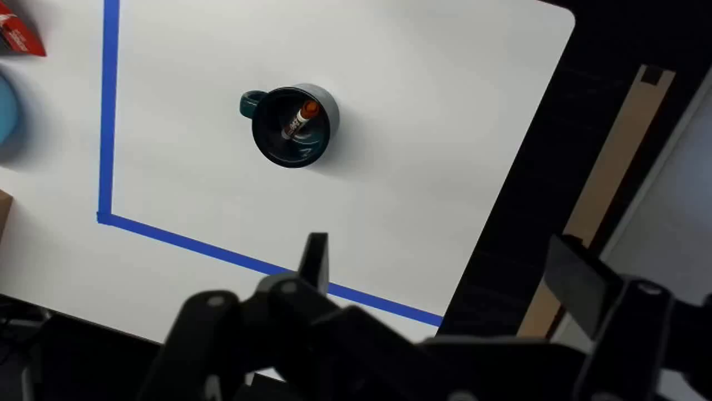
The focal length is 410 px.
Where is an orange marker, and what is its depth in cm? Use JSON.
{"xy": [307, 112], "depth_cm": 50.3}
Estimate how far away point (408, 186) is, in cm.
63.0
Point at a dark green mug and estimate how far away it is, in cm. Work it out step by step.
Location: (273, 106)
Edge pixels: (286, 87), (297, 167)
Size in pixels = √((297 − 286)² + (167 − 87)²) = 81 px
True size ≈ 10.7 cm
Depth = focal length × true size / size in pixels = 410 × 10.7 / 81 = 54.2 cm
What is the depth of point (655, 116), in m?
1.226
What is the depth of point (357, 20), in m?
0.548
